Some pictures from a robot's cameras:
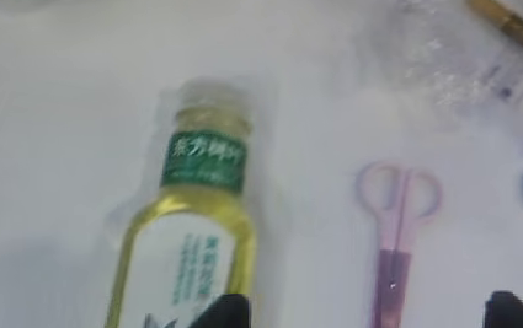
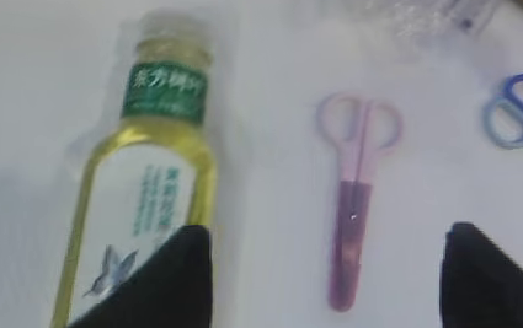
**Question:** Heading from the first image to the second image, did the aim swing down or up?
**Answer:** Down.

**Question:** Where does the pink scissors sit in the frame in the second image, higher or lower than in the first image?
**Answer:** Higher.

